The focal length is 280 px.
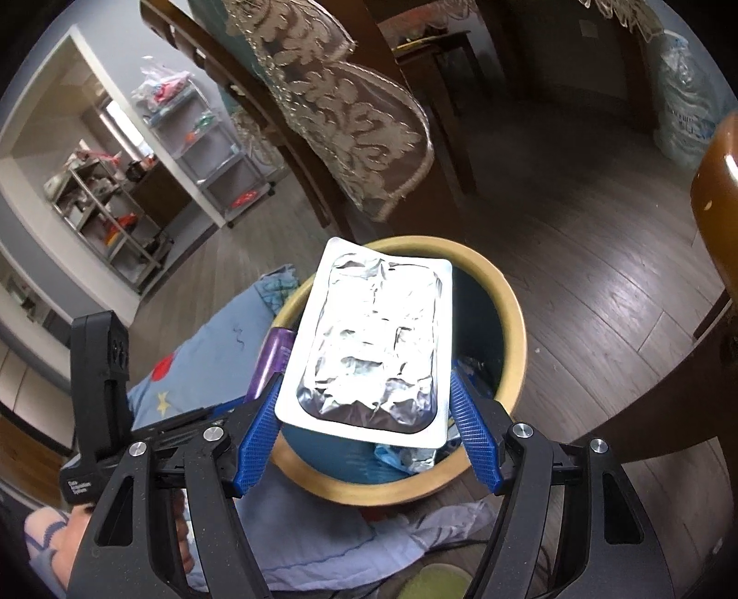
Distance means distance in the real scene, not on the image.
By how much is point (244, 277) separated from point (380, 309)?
1.030 m

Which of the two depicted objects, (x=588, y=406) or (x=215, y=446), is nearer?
(x=215, y=446)

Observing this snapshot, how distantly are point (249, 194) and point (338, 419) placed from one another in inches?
65.99

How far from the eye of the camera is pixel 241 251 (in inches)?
46.97

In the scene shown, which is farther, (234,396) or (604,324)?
(604,324)

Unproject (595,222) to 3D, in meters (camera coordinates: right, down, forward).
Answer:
(0.529, -0.192, 0.490)

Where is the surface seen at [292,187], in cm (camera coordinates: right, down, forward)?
(-41.2, -62.1, 137.9)

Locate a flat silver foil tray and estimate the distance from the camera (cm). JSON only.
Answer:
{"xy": [374, 341], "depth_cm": 11.6}

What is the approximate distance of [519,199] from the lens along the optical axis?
0.637 meters

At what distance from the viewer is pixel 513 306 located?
198mm

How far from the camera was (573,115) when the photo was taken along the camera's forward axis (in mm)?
761

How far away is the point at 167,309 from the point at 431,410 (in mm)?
1671

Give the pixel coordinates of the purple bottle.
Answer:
(272,360)

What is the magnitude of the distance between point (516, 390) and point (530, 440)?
0.356 feet

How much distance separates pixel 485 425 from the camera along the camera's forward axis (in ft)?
0.258

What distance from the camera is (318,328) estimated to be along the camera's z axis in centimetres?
11.6

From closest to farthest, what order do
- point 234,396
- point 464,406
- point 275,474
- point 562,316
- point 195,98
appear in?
1. point 464,406
2. point 275,474
3. point 234,396
4. point 562,316
5. point 195,98

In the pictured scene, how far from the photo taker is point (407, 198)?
30.9 cm

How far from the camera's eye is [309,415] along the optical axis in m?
0.096
